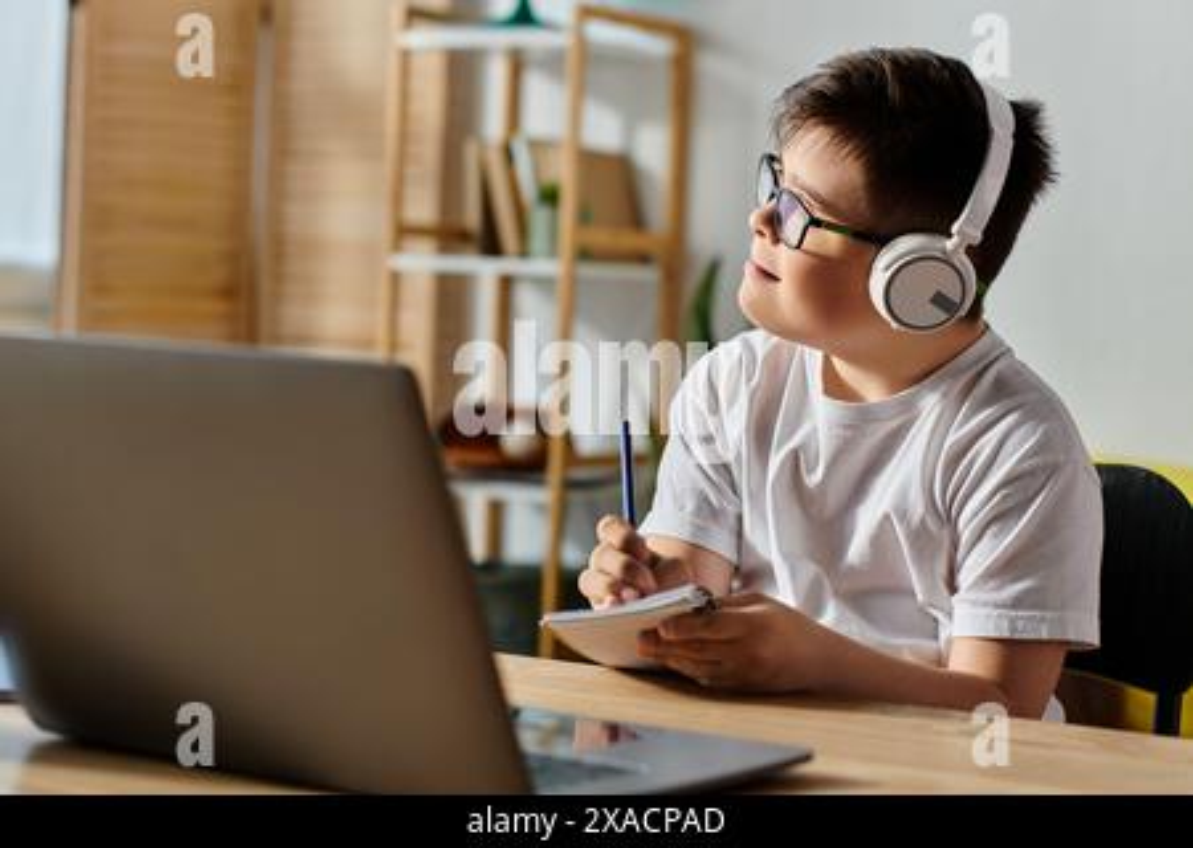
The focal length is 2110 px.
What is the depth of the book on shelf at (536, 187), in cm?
421.1
